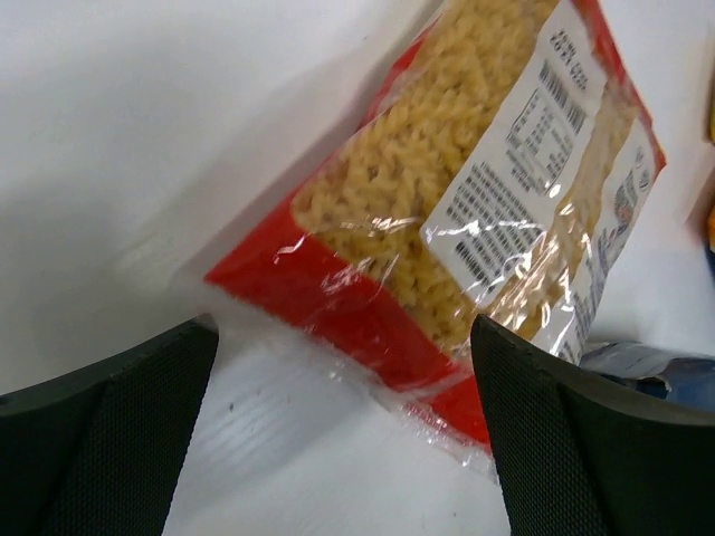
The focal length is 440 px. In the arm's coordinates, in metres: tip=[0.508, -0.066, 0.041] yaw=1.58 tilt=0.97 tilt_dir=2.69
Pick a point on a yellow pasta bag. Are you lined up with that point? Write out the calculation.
Yellow pasta bag: at (489, 184)
Going straight down, the gripper lands at: (332, 319)
Error right in the picture ~ 0.055 m
Error up in the picture ~ 0.048 m
Picture right, in the arm's axes = (cos(yaw), sin(yaw)) = (cos(1.58), sin(1.58)) = (-0.009, 1.000)
Picture up, in the arm's axes = (-sin(yaw), cos(yaw)) = (-1.000, -0.009)
Move = error right * picture right + error up * picture up = 0.055 * (-0.009, 1.000) + 0.048 * (-1.000, -0.009) = (-0.048, 0.055) m
New position = tip + move = (0.508, -0.066) + (-0.048, 0.055) = (0.460, -0.011) m
Length of the move = sqrt((-0.048)**2 + 0.055**2) = 0.073 m
Lined up (within 0.02 m)? 0.073 >= 0.02, so no
